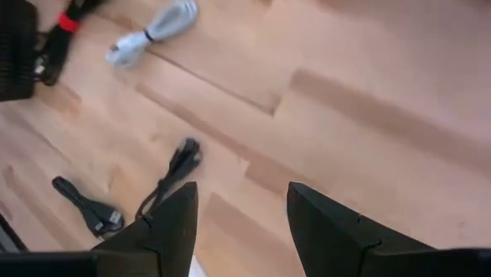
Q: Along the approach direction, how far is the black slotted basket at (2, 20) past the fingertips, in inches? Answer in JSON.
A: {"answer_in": 11.8}
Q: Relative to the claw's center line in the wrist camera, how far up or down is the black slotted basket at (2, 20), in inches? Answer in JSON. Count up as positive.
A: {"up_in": 3.6}
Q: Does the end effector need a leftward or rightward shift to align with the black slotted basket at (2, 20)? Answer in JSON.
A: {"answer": "left"}
